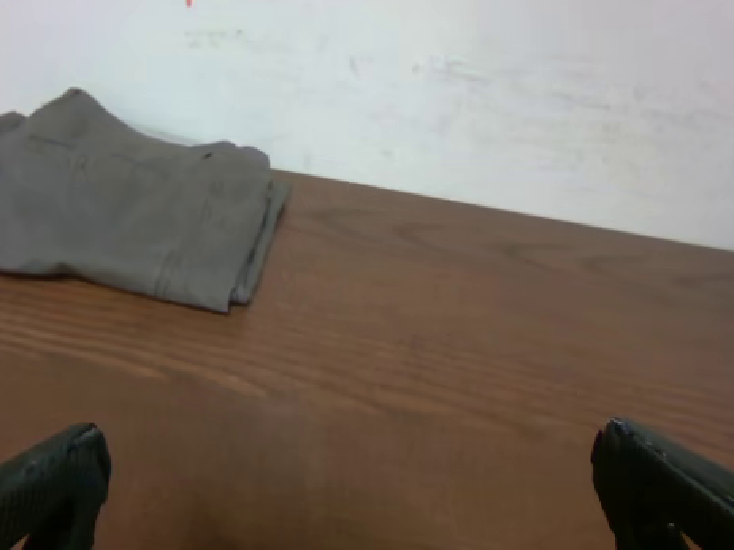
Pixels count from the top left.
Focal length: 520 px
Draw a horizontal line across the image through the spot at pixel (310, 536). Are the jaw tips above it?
yes
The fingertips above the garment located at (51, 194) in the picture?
no
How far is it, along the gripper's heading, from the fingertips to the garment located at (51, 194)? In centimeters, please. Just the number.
33.5
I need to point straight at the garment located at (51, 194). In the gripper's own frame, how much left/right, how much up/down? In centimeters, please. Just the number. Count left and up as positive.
+25.0, -6.1
